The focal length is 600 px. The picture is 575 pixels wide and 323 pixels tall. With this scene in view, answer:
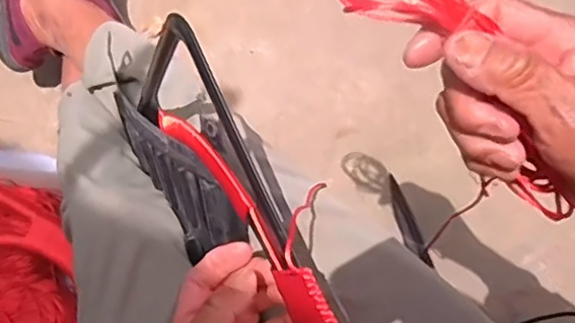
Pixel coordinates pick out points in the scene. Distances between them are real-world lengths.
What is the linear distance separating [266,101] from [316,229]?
17.28 inches

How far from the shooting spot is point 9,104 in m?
0.808

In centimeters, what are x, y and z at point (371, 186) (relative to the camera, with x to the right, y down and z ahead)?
(10.8, 3.6, 84.7)

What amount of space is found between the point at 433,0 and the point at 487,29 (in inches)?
1.11

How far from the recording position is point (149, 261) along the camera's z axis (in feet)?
1.499

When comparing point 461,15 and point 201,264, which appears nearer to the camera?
point 461,15

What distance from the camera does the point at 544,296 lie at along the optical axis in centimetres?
84.0

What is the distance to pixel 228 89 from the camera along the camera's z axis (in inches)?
34.45

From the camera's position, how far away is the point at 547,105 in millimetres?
283

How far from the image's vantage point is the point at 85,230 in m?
0.458

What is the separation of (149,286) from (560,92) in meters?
0.302

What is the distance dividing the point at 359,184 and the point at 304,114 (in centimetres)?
12.6

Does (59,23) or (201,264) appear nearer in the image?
(201,264)

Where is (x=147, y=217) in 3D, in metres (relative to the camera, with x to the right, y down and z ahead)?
(-0.118, 0.047, 0.486)

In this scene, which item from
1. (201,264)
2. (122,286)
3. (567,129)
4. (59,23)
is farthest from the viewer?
(59,23)

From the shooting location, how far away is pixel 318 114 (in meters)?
0.878

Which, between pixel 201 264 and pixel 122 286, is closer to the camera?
pixel 201 264

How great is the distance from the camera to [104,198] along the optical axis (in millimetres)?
476

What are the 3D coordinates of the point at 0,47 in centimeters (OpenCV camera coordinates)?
(-37.4, -15.1, 73.3)

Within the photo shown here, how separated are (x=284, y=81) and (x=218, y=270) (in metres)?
0.547

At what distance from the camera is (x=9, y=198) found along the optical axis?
0.672 m

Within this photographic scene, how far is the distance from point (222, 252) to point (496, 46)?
0.630 ft

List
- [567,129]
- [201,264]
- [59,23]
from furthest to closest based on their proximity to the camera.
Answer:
[59,23] → [201,264] → [567,129]
